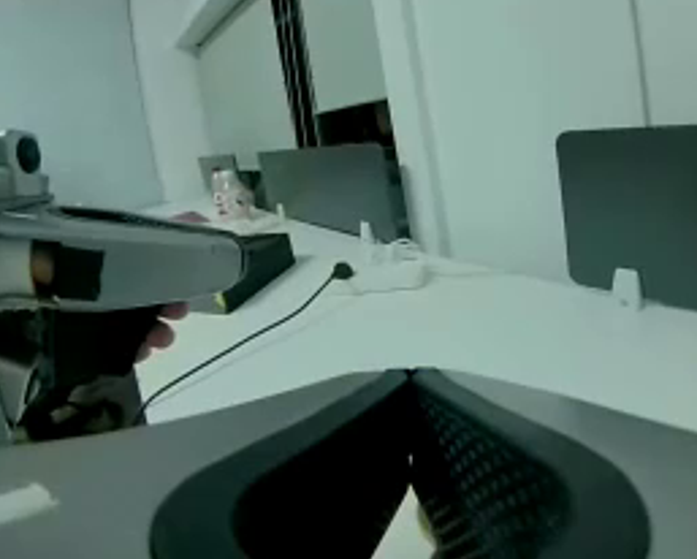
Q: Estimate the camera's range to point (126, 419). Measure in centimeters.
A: approx. 185.6 centimeters
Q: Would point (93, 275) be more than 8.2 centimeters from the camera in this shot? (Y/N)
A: Y
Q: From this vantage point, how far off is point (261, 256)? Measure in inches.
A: approx. 35.9 inches
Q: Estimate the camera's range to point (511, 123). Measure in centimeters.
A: approx. 66.5 centimeters
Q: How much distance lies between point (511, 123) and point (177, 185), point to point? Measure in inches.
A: approx. 99.5 inches
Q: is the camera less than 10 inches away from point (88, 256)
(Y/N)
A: Y
